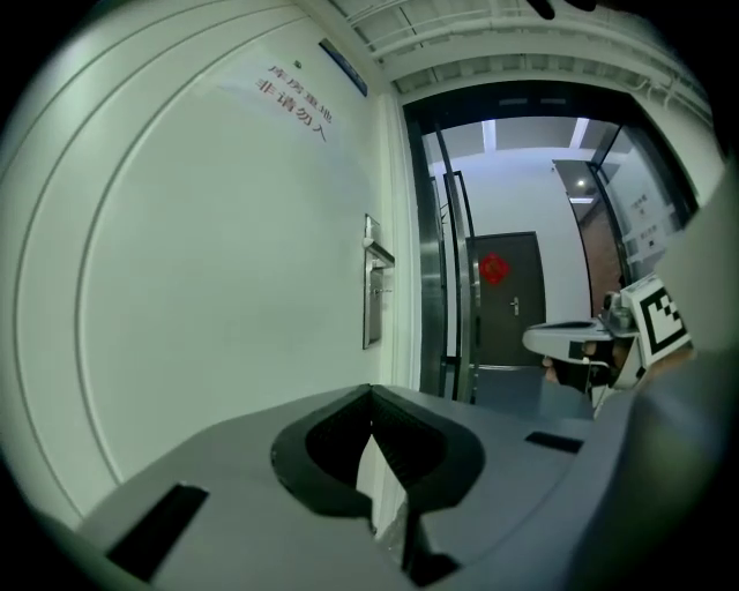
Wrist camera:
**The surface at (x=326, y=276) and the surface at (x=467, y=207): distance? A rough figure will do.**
1.56 meters

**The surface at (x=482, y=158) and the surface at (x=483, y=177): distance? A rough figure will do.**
0.50 meters

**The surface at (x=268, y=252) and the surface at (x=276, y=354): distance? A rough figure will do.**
0.14 meters

